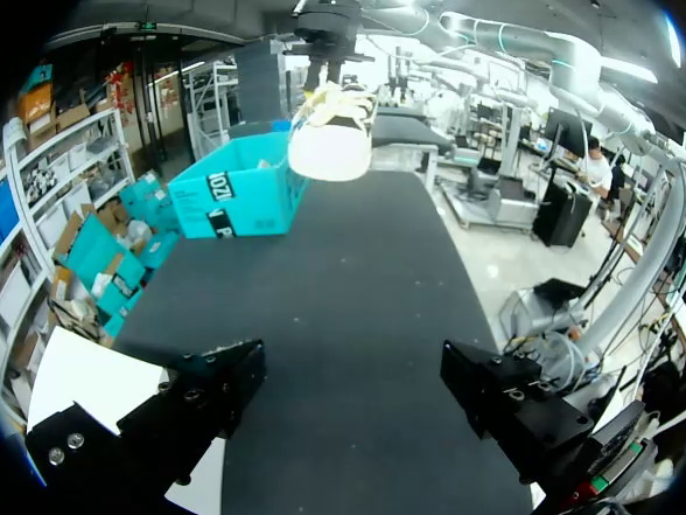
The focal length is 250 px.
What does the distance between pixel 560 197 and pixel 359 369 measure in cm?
218.1

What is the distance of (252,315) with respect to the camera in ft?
1.224

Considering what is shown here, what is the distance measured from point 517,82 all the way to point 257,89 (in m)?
1.939

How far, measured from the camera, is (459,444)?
206mm

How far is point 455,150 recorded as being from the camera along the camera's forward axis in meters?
2.780

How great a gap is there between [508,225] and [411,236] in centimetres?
177.8

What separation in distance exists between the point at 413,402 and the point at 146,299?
0.529 meters

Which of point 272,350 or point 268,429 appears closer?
point 268,429

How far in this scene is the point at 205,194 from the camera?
46.8 cm

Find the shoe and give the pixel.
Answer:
[330, 134]

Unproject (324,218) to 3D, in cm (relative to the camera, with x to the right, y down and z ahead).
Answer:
(-4.4, -9.2, 58.9)

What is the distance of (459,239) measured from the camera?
1714mm

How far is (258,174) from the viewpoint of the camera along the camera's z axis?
0.447 meters

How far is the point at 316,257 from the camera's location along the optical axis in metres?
0.477

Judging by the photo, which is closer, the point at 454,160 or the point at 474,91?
the point at 474,91

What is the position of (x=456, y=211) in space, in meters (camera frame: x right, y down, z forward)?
(0.961, -0.389, 1.914)

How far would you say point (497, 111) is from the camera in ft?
8.416

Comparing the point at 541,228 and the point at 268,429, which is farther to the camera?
the point at 541,228
